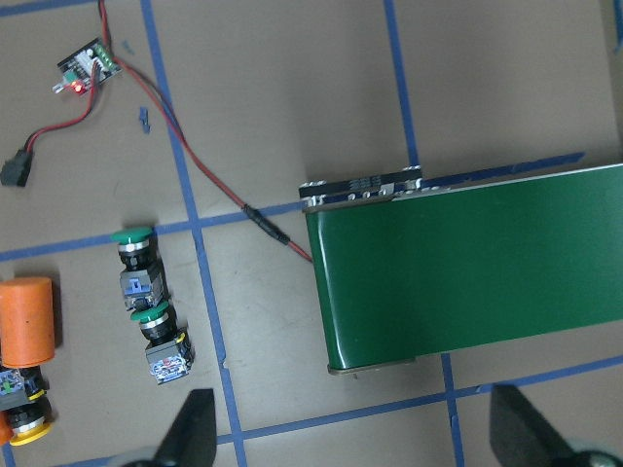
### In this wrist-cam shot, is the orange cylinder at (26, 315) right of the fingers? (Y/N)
N

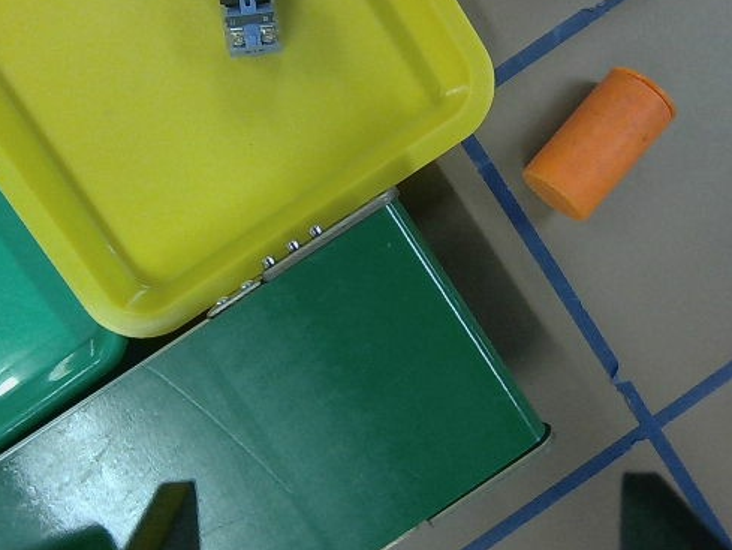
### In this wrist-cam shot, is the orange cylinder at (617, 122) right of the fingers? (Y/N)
Y

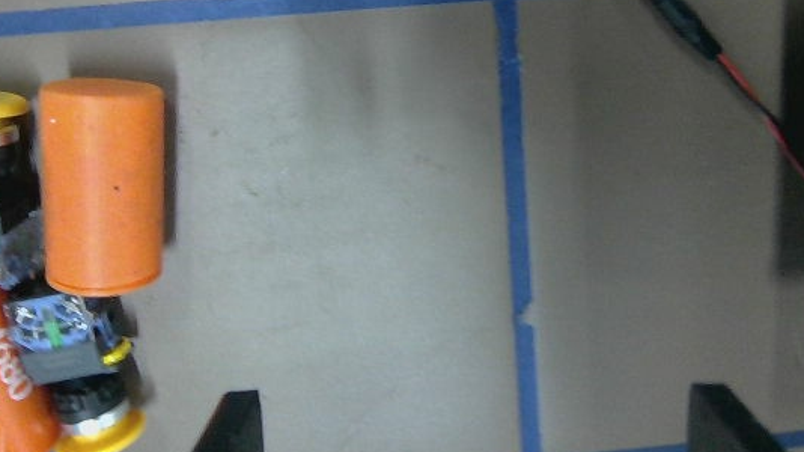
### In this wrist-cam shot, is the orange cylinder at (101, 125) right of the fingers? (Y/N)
N

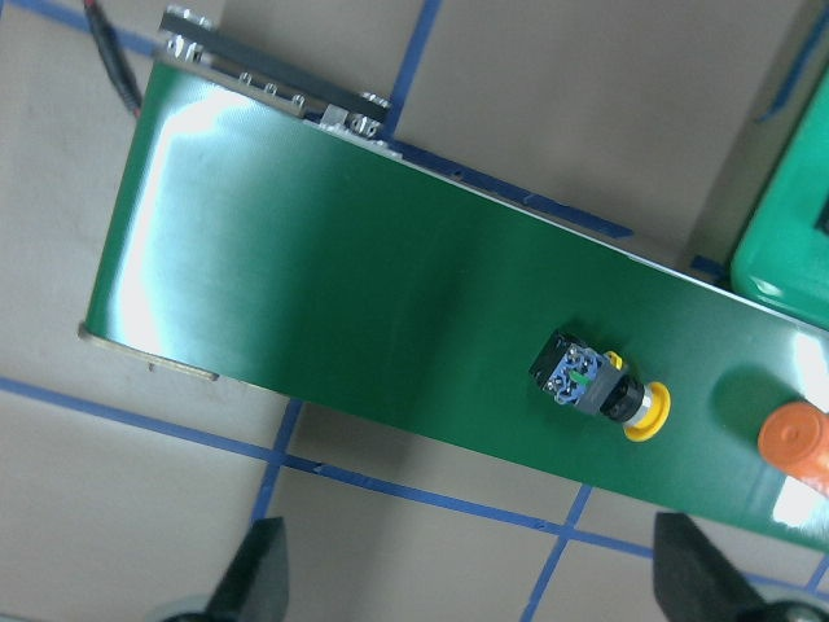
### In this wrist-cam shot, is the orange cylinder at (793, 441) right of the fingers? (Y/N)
Y

